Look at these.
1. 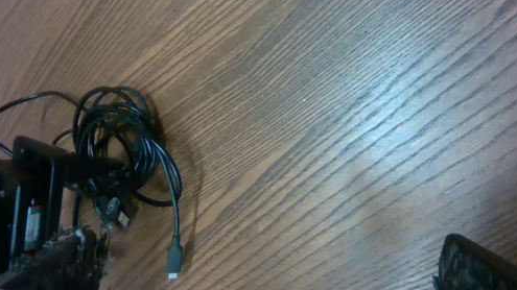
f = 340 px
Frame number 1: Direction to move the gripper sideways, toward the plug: left.
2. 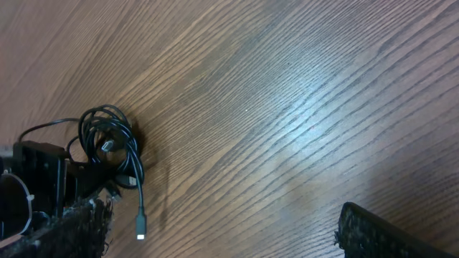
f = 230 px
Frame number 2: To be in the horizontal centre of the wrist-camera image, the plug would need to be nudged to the right.
